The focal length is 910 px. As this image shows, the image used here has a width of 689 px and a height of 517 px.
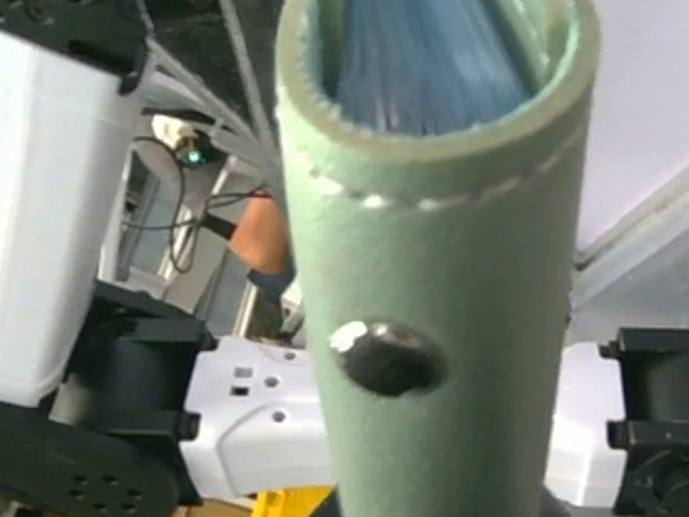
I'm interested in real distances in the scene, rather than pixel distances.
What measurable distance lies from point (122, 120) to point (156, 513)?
0.624 feet

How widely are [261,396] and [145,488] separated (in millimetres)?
63

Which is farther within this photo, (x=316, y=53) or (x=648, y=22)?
(x=648, y=22)

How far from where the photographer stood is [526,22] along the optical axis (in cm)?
5.9

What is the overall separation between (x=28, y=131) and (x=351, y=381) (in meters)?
0.26

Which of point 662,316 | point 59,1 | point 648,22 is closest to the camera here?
point 59,1

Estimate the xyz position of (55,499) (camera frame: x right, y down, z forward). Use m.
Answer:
(-0.123, 0.104, 0.400)

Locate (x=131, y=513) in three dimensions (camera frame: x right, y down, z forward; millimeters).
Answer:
(-94, 114, 407)

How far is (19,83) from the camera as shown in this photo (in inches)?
11.24

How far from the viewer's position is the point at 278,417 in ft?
1.32

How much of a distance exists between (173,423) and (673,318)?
0.40m

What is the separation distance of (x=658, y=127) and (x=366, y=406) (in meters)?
0.67

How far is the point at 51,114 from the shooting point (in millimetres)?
294

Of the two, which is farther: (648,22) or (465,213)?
(648,22)

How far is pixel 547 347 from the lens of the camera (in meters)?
0.06

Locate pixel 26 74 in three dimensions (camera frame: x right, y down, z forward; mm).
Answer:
(-90, -52, 282)

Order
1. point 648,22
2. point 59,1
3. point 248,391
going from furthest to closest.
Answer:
1. point 648,22
2. point 248,391
3. point 59,1

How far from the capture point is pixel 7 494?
1.333 feet

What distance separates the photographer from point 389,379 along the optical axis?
6.0cm

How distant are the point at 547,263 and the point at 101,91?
0.25 metres

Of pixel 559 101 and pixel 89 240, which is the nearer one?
pixel 559 101

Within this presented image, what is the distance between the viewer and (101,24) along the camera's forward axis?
0.27 metres

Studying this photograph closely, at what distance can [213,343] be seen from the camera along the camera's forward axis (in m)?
0.42
